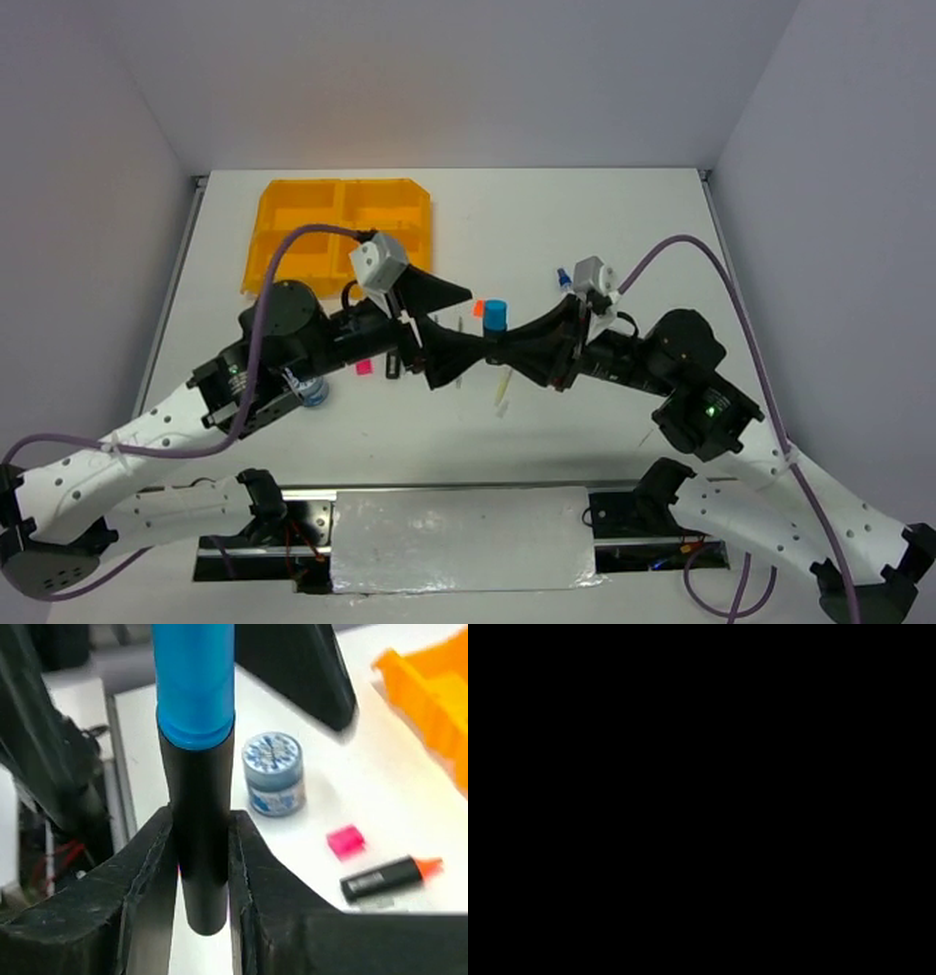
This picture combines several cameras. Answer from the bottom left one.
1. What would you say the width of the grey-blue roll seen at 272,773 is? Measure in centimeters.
6.3 centimeters.
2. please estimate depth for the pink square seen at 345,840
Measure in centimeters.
54.1 centimeters.
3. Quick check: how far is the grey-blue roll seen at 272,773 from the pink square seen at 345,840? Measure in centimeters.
10.1 centimeters.
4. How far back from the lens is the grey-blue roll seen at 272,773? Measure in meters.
0.544 meters.
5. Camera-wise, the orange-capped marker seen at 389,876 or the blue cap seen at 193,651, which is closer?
The blue cap.
